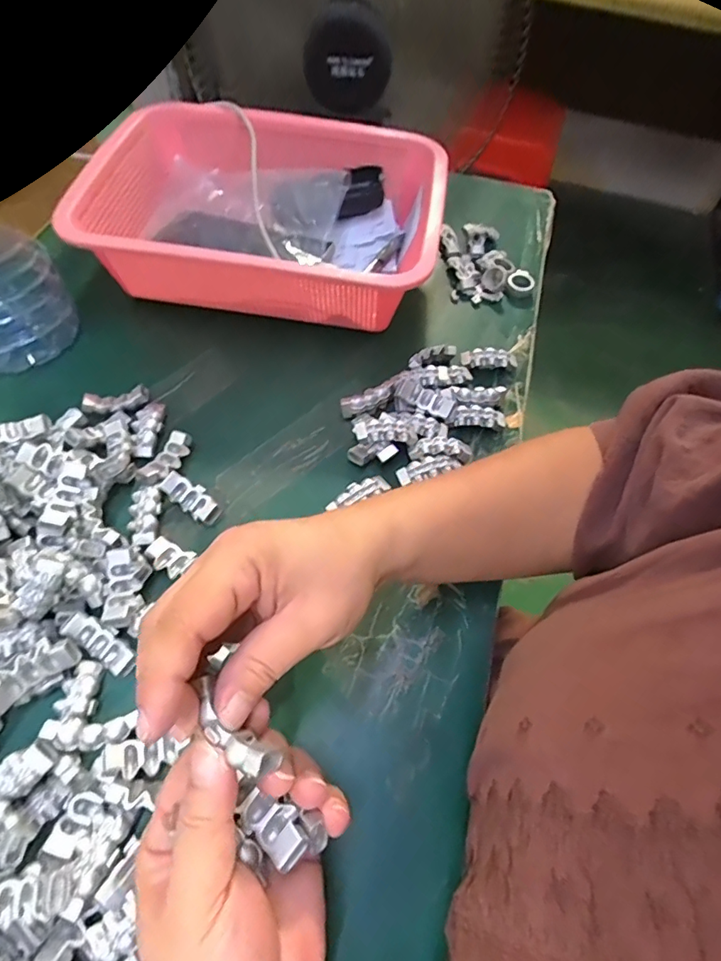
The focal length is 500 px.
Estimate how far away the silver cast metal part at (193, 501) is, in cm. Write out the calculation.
Endpoints: (165, 477), (216, 520)
True size ≈ 4.7 cm
Size in pixels = √((216 − 165)² + (520 − 477)²) = 67 px
Depth = focal length × true size / size in pixels = 500 × 4.7 / 67 = 35.1 cm
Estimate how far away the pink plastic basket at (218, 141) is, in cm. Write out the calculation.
Endpoints: (67, 189), (439, 242)
True size ≈ 34.7 cm
Size in pixels = √((439 − 67)² + (242 − 189)²) = 376 px
Depth = focal length × true size / size in pixels = 500 × 34.7 / 376 = 46.1 cm
